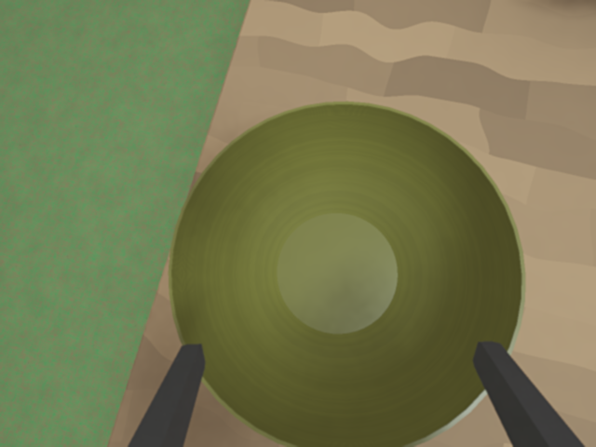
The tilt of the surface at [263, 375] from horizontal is 61 degrees.
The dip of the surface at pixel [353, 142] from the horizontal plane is 65 degrees.
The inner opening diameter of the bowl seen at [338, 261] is 142 millimeters.
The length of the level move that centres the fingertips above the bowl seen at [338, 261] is 32 millimeters.
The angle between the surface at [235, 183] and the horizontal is 69 degrees.
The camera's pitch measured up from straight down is 13 degrees.
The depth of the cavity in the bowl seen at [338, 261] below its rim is 62 millimeters.
